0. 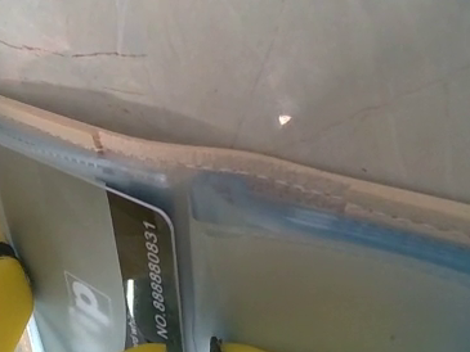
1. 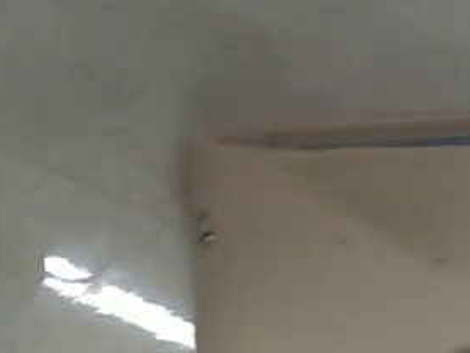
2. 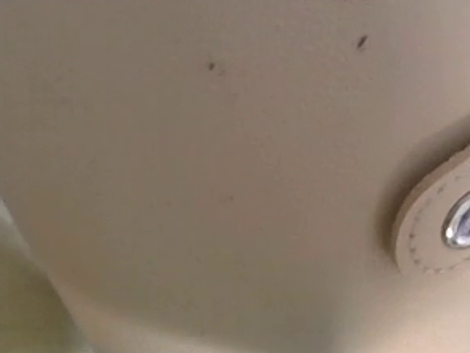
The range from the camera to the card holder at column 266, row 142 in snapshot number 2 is 7.0 cm.
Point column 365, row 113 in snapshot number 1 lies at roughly 12.7 cm from the camera.
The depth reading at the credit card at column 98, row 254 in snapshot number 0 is 9.7 cm.
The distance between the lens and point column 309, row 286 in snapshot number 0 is 7.3 cm.
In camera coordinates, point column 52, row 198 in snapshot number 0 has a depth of 9.9 cm.
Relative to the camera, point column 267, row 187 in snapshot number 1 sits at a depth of 11.1 cm.
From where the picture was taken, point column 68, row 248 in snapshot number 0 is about 10.3 cm away.
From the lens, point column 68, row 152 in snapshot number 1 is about 12.1 cm away.
